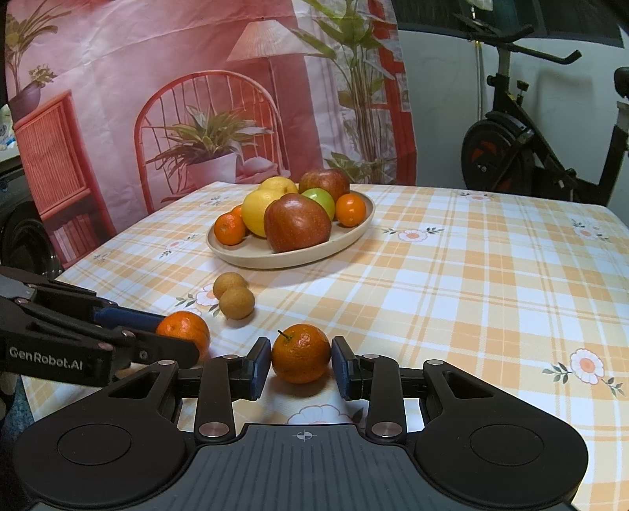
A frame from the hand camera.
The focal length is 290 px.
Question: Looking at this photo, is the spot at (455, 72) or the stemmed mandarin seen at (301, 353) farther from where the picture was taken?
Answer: the spot at (455, 72)

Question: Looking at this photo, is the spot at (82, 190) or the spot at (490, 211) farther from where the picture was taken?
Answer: the spot at (82, 190)

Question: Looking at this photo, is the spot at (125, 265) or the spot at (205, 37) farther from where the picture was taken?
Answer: the spot at (205, 37)

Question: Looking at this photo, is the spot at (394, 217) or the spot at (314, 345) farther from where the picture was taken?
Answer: the spot at (394, 217)

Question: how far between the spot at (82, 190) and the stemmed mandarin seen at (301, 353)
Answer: 79.5 centimetres

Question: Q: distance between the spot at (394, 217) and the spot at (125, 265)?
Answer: 38.1 centimetres

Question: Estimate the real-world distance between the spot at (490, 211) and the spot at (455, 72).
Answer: 136.3 centimetres

